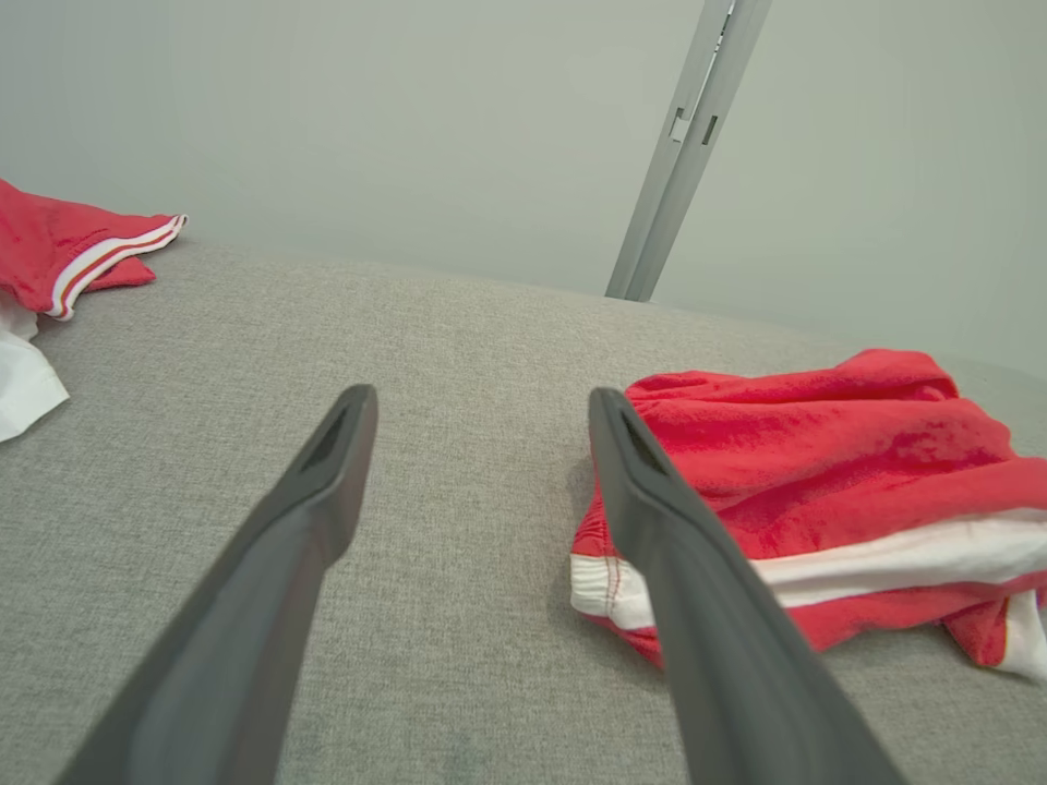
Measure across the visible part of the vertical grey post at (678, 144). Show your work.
Actual size ~ 7.2 cm
Edge pixels: (658, 137), (709, 155)
Size in the image = sqrt((709 - 658)**2 + (155 - 137)**2) = 54 px
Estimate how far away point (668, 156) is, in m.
0.676
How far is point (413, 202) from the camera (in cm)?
70.0
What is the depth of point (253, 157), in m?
0.666
